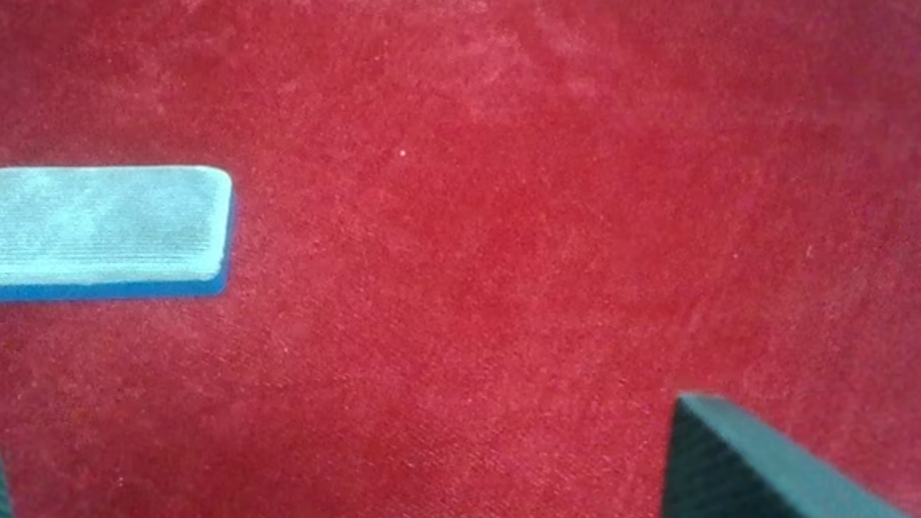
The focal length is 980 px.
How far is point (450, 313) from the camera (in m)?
0.39
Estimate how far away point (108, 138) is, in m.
0.44
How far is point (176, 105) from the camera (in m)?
0.45
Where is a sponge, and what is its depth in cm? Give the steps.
Position in the image: (93, 231)
Endpoints: (90, 168), (92, 299)
Size in pixels = sqrt((92 - 90)^2 + (299 - 168)^2) = 131 px
True size: about 5.5 cm
Distance from the camera = focal length * true size / size in pixels = 980 * 5.5 / 131 = 41.1 cm
